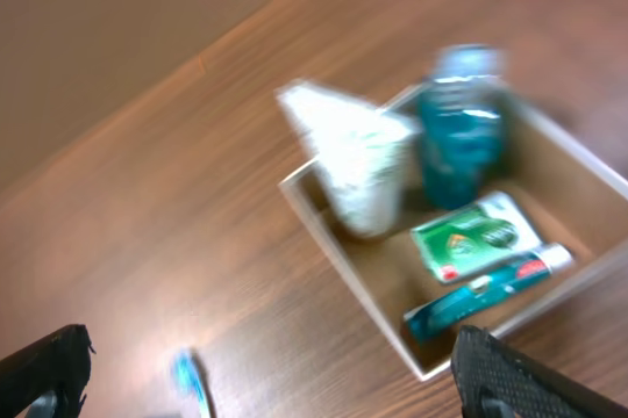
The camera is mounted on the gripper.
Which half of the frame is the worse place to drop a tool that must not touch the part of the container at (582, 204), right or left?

right

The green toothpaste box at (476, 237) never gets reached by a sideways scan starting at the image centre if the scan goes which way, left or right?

left

